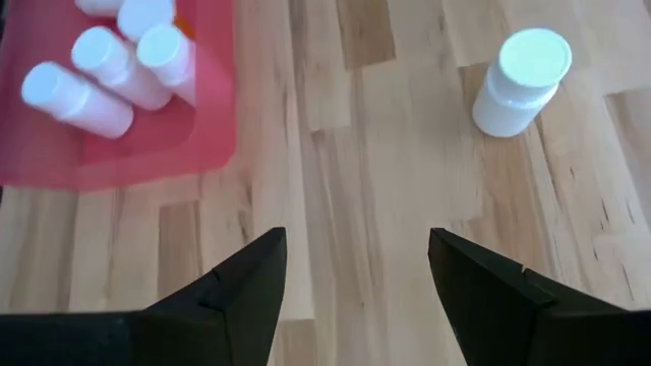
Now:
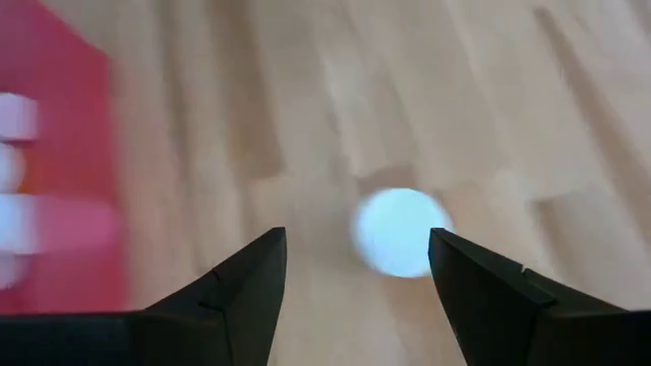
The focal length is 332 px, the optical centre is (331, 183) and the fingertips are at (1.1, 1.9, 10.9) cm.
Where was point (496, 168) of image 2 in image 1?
[580, 69]
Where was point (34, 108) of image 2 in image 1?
out of view
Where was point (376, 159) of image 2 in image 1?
[477, 55]
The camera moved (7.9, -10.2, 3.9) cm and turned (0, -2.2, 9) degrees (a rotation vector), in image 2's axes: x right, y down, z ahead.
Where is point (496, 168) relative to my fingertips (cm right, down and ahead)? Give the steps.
In image 1: (580, 69)
Lens distortion: small
Corrected for the turn = (580, 69) rotated by (0, 2.2, -9) degrees = (579, 26)
Shift in y = 26 - 168 = -142 px
Pixels from centre = 26 - 183 = -157 px
Depth = (focal length * move down - pixels from centre * move ahead) / shift = (332 * (-10.2) - (-157) * 3.9) / (-142) = (-3386.4 - (-612.3)) / (-142) = -2774.1 / (-142) = 19.5 cm
Right of the camera = (x - centre x) * depth / focal length = (496 - 331) * 19.5 / 332 = 9.7 cm
Down from the camera = (y - centre y) * depth / focal length = (168 - 183) * 19.5 / 332 = -0.9 cm
From the fingertips = (right, down, depth) - fingertips = (9.7, -0.9, 19.5) - (1.1, 1.9, 10.9) = (8.6, -2.8, 8.6) cm
Would closing now pinch that exact spot? no
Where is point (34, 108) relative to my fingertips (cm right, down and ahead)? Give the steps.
In image 1: out of view, so can't triangulate
Depth by eye: about 22.1 cm
Right of the camera: about -20.2 cm
Down from the camera: about -5.1 cm
From the fingertips = (right, down, depth) - fingertips = (-20.2, -5.1, 22.1) - (1.1, 1.9, 10.9) = (-21.3, -7.0, 11.2) cm
Would closing now pinch that exact spot? no
